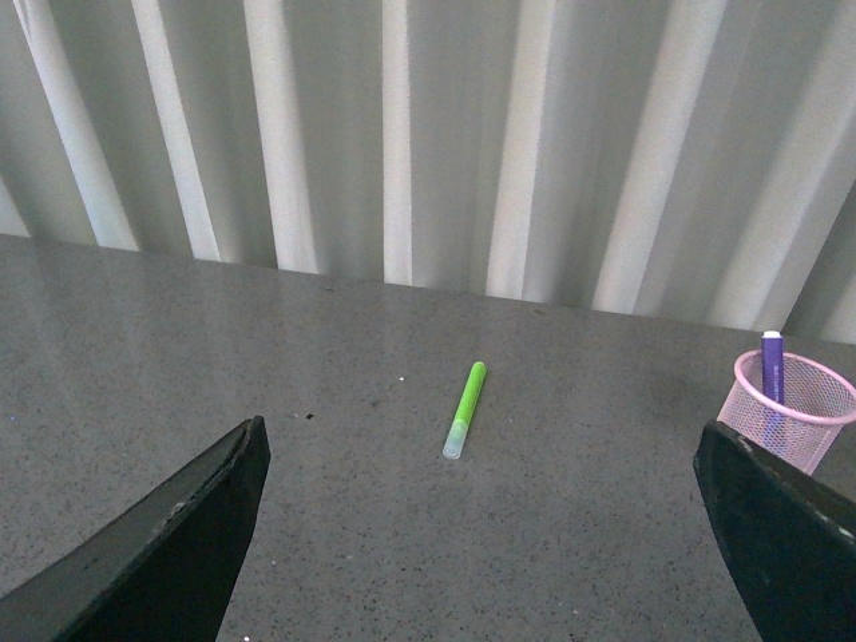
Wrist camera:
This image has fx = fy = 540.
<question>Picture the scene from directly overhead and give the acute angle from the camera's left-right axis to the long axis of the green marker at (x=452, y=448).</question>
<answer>74°.</answer>
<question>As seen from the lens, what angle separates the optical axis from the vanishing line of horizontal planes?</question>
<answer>31°.</answer>
